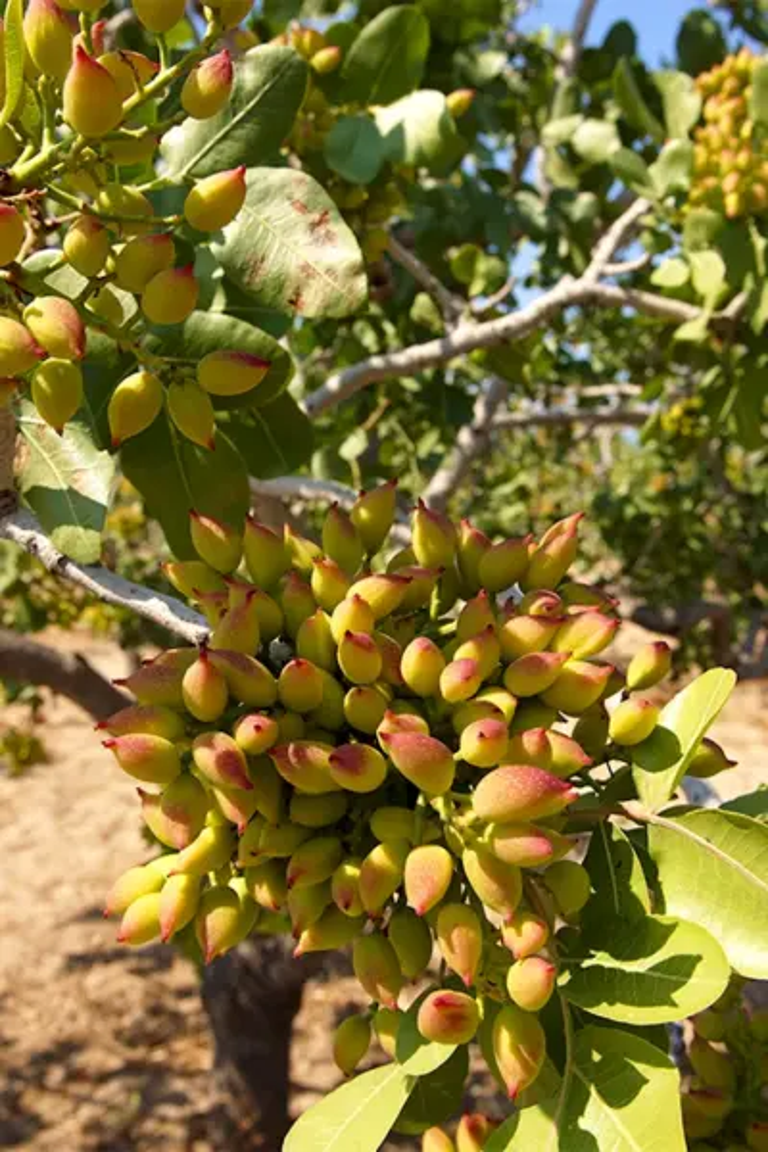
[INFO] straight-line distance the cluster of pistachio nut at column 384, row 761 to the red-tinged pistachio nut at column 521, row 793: 0.04 metres
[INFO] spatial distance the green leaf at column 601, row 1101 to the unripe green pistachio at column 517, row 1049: 0.02 metres
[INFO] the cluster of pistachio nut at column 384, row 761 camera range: 0.37 metres
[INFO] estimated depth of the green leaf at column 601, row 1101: 0.36 metres
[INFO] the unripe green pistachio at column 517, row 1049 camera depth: 0.36 metres
